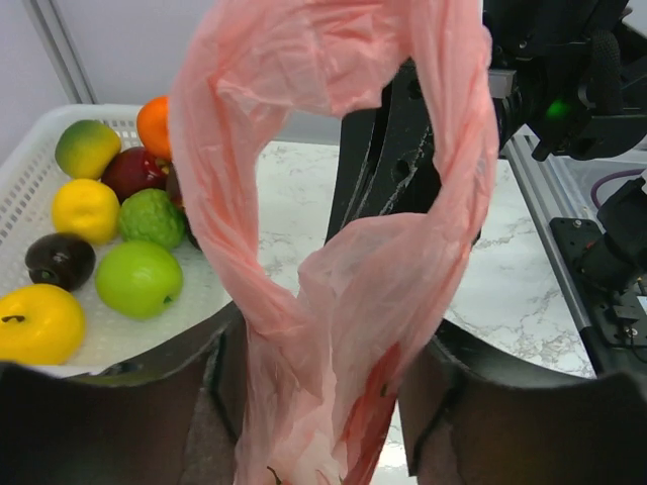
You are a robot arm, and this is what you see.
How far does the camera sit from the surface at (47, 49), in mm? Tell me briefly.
In this image, the depth of the surface at (47, 49) is roughly 569 millimetres.
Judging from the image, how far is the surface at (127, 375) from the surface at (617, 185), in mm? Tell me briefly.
The estimated distance from the surface at (617, 185) to the surface at (127, 375) is 801 millimetres.
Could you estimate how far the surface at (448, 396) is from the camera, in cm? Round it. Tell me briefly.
Along the camera's viewing axis, the surface at (448, 396) is 8 centimetres out.
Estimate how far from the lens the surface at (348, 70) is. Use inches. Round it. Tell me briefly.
The distance between the lens and the surface at (348, 70) is 4 inches.
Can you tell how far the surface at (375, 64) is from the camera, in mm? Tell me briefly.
Seen from the camera, the surface at (375, 64) lies at a depth of 91 millimetres.
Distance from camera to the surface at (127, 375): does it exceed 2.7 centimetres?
Yes
